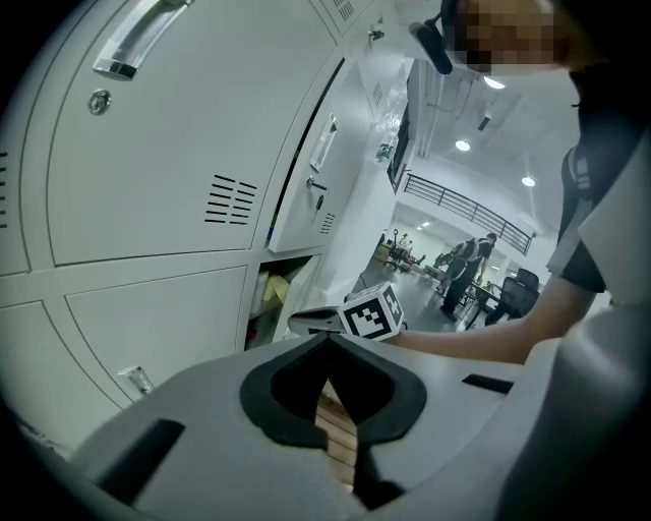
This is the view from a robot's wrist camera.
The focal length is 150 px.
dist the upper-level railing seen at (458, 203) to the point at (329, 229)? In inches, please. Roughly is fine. ~256 in
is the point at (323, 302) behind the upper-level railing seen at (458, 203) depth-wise no
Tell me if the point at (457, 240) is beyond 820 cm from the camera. no
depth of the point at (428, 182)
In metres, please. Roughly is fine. ~4.59 m
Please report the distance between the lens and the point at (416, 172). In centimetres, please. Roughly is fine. ~470 cm
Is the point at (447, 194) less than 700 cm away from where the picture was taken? yes
